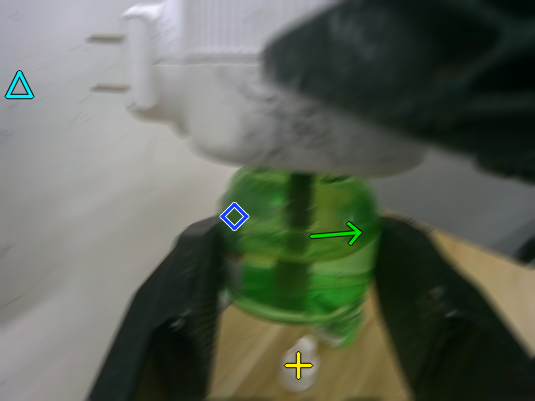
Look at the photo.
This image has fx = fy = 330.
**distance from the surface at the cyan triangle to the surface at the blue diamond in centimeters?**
10 centimeters

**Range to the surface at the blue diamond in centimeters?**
8 centimeters

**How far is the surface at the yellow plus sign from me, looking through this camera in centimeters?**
25 centimeters

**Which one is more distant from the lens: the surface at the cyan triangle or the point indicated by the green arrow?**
the surface at the cyan triangle

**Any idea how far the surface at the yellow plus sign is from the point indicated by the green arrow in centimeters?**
22 centimeters

